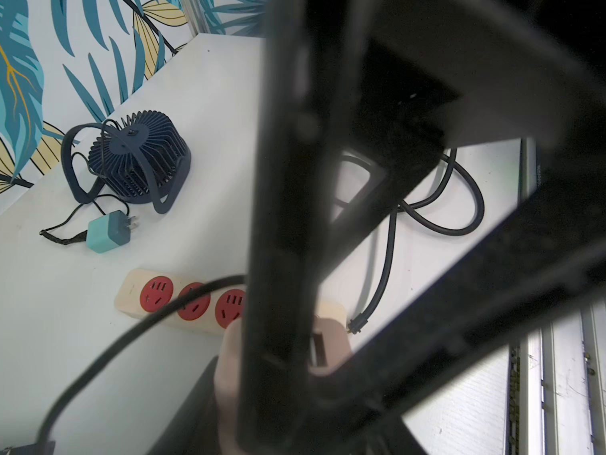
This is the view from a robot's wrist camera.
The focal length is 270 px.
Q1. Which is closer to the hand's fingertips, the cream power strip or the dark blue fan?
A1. The cream power strip.

